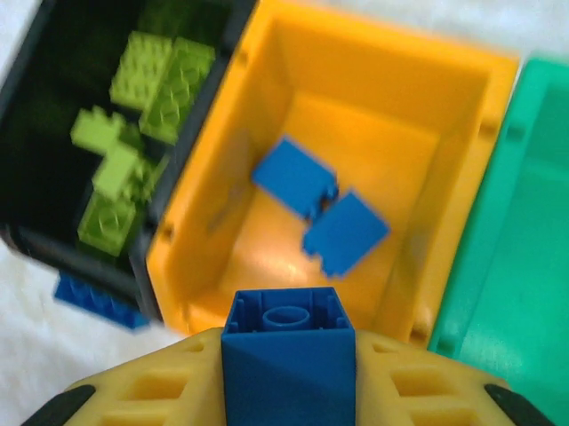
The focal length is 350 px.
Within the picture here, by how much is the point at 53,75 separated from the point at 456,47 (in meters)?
0.215

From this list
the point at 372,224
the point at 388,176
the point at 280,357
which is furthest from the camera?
the point at 388,176

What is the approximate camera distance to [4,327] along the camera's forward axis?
0.255 m

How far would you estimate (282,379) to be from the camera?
0.256 ft

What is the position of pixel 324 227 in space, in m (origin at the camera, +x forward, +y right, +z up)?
(0.190, 0.021, -0.006)

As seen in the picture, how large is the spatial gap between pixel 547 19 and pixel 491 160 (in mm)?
152

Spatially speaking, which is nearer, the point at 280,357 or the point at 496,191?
the point at 280,357

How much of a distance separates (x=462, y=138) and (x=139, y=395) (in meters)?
0.158

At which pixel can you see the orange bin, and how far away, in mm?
(382, 98), 199 mm

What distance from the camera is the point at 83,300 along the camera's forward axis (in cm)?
22.3

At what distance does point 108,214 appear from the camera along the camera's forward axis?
22.5 cm

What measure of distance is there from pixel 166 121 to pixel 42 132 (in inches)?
2.85

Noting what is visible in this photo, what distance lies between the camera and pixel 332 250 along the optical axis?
0.616ft

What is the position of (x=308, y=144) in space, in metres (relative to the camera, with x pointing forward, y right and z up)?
(0.231, 0.016, 0.048)

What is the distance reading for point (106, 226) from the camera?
0.224 m

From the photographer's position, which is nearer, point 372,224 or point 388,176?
point 372,224

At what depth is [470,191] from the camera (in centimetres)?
14.0

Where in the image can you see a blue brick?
(93, 297)

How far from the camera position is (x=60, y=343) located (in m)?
0.246
